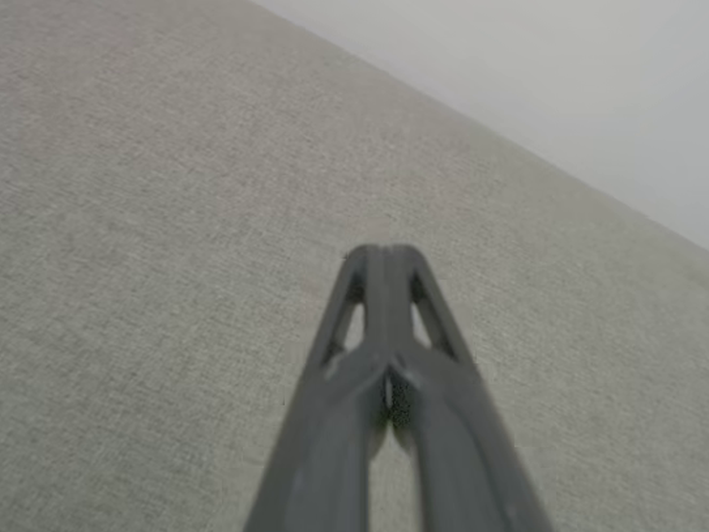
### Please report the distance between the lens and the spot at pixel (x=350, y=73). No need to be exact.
17 inches

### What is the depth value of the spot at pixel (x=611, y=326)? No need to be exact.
13 inches

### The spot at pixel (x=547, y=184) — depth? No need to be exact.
17 inches

